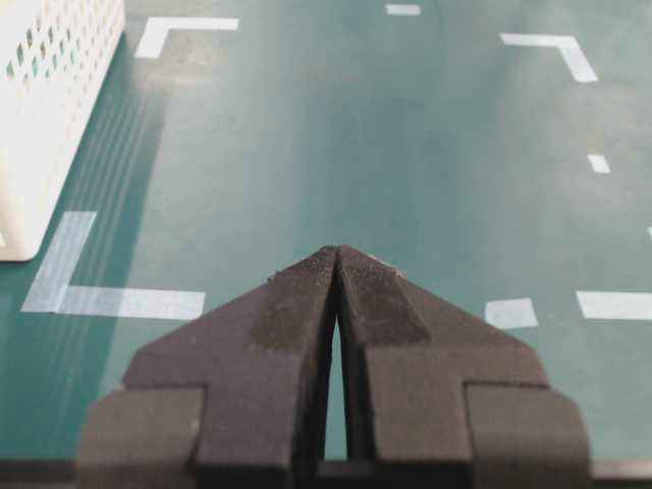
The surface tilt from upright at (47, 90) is 4 deg.
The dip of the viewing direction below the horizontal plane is 45 deg.
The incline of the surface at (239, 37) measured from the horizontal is 0 deg.
